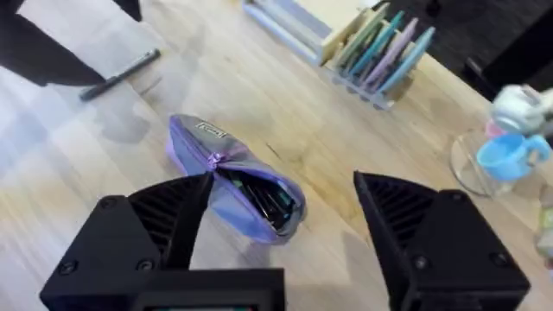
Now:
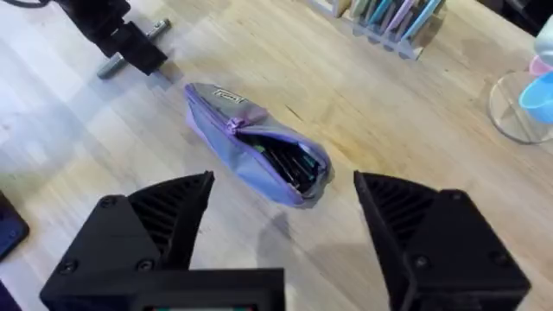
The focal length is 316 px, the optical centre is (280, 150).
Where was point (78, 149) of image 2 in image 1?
[47, 170]
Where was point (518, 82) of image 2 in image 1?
[475, 140]
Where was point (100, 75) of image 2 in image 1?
[81, 96]
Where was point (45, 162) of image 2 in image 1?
[8, 181]
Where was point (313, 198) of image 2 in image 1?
[286, 235]
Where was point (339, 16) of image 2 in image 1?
[321, 65]
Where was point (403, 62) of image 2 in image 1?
[377, 113]
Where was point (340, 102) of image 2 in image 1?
[318, 144]
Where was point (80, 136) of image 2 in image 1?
[52, 156]
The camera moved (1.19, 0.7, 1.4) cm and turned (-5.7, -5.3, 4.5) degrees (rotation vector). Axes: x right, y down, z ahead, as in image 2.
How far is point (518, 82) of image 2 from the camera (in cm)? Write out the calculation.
Same point in image 1: (475, 140)
Lens distortion: small
Without the rotation = (475, 140) rotated by (5.7, 5.3, -4.5) degrees = (518, 89)
Parallax in y = 89 - 82 = 7 px, too small to triangulate
Estimated depth ≈ 43.5 cm
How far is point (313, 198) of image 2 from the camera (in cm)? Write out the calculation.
Same point in image 1: (286, 235)
Lens distortion: small
Without the rotation = (286, 235) rotated by (5.7, 5.3, -4.5) degrees = (320, 201)
Parallax in x = 320 - 313 = 7 px, too small to triangulate
Estimated depth ≈ 42.0 cm
